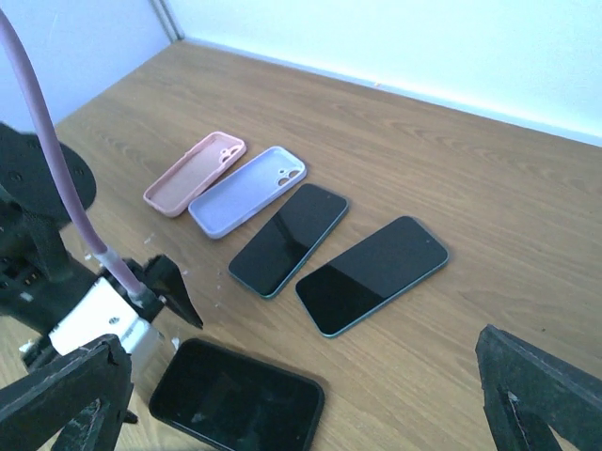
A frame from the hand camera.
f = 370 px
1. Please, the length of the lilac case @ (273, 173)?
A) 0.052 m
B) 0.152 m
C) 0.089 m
B
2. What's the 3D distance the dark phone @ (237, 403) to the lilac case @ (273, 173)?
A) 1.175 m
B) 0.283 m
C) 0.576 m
B
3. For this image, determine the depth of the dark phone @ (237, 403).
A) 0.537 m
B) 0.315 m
B
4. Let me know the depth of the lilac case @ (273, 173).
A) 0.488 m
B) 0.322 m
A
